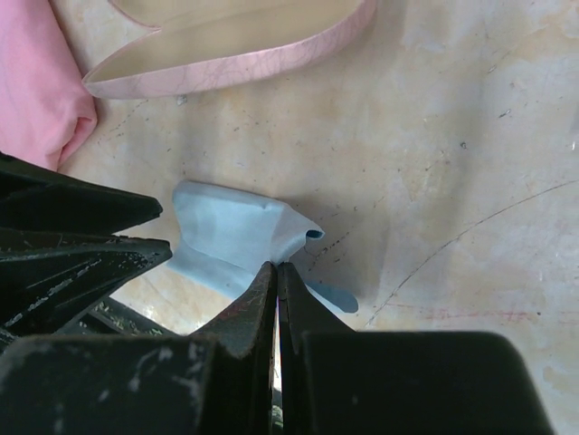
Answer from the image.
(1) Given 4 inches, is the surface at (458, 312) nearer the camera than that?
Options: Yes | No
Solution: No
(2) Given 10 inches, is the surface at (66, 205) nearer the camera than that?
Options: Yes | No
Solution: Yes
(3) Given 10 inches, is the surface at (545, 350) nearer the camera than that?
Options: No | Yes
Solution: Yes
(4) Given 3 inches, is the surface at (475, 312) nearer the camera than that?
Options: Yes | No
Solution: No
(5) Given 3 inches, is the surface at (277, 264) nearer the camera than that?
Options: No | Yes
Solution: No
(6) Given 4 inches, is the surface at (200, 237) nearer the camera than that?
Options: No | Yes
Solution: No
(7) is the camera less than 10 inches away from the surface at (446, 314)
Options: Yes | No
Solution: Yes
